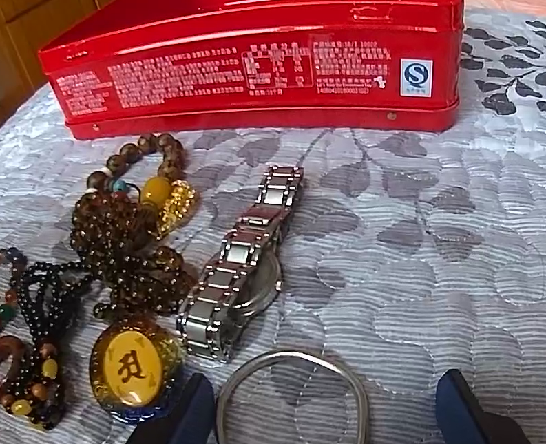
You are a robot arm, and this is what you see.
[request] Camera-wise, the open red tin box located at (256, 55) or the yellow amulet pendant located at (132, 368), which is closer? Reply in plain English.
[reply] The yellow amulet pendant is closer to the camera.
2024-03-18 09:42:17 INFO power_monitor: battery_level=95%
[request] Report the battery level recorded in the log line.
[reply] The recorded battery level is 95%.
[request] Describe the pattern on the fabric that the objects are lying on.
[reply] The grey fabric has fine wavy lines and darker leaf shapes.
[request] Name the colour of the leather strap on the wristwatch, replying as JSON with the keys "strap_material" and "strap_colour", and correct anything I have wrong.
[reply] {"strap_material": "metal links, not leather", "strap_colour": "silver"}
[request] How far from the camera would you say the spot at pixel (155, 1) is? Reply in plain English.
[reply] The depth is 33.6 centimeters.
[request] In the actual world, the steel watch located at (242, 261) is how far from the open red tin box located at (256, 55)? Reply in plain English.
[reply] My estimate is 10.4 centimeters.
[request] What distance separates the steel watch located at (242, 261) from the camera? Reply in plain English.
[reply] 14.7 centimeters from the camera.
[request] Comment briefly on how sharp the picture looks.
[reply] Somewhat soft, with smeared fine detail.
